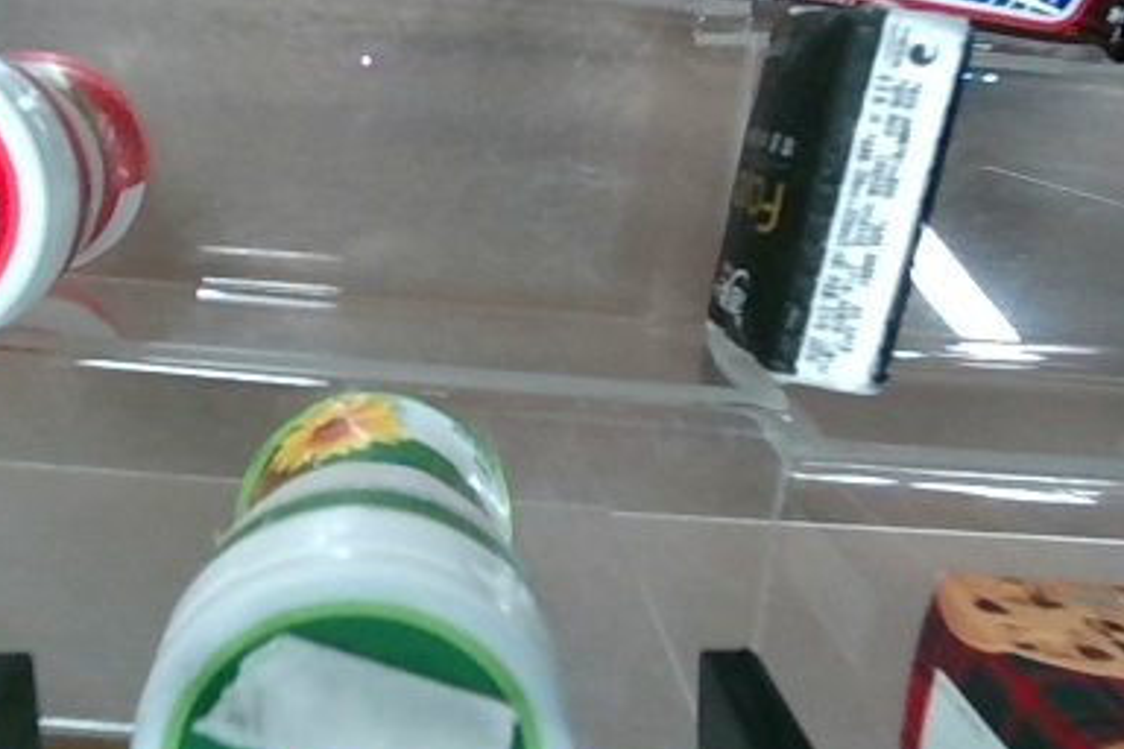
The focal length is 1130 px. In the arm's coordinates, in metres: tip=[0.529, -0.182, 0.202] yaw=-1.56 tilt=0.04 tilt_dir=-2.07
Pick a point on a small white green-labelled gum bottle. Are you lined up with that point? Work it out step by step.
Small white green-labelled gum bottle: at (349, 744)
Spot straight below the gripper: (373, 666)
Offset right in the picture ≈ -0.002 m
Offset up in the picture ≈ 0.002 m
Picture right, in the arm's axes = (cos(yaw), sin(yaw)) = (cos(-1.56), sin(-1.56)) = (0.011, -1.000)
Picture up, in the arm's axes = (-sin(yaw), cos(yaw)) = (1.000, 0.011)
Move = offset right × picture right + offset up × picture up = -0.002 × (0.011, -1.000) + 0.002 × (1.000, 0.011) = (0.002, 0.002) m
Target = tip + move = (0.529, -0.182) + (0.002, 0.002) = (0.531, -0.180) m
Distance to move = √(0.002² + 0.002²) = 0.003 m
Lined up (within 0.02 m)? 0.003 < 0.02, so yes
